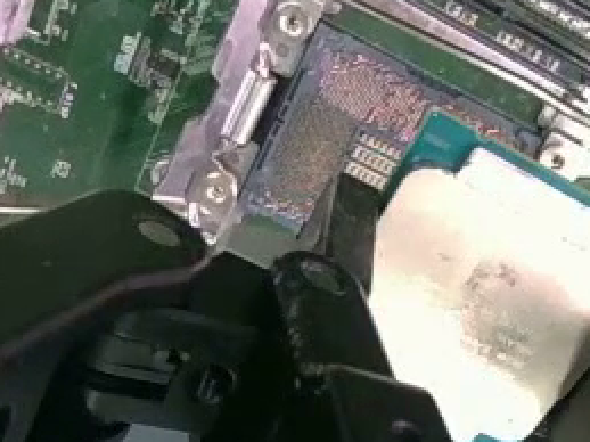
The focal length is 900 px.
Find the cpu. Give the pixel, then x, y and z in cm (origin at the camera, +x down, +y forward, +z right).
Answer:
(497, 313), at (1.5, 14.2, 3.3)

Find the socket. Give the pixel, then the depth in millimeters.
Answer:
[345,142], 225 millimeters

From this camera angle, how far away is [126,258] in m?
0.100

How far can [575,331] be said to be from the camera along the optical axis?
5.56 inches

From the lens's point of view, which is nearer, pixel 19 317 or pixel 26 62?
pixel 19 317

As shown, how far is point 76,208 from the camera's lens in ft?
0.346

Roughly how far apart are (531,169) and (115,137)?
0.130m

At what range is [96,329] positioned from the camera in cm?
9.5

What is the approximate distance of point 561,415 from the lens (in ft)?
0.480

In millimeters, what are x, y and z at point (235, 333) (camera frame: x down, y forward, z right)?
(13, 107, -7)

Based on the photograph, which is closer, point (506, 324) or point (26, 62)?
point (506, 324)

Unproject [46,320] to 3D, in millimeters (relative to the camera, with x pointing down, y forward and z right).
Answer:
(9, 87, -23)

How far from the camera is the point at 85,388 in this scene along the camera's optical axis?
103mm

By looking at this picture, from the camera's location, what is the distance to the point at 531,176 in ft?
0.440

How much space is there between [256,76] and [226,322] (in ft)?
0.388

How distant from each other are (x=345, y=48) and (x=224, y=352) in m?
0.123

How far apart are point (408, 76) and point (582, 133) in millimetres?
45

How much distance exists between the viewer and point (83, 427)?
0.101 metres
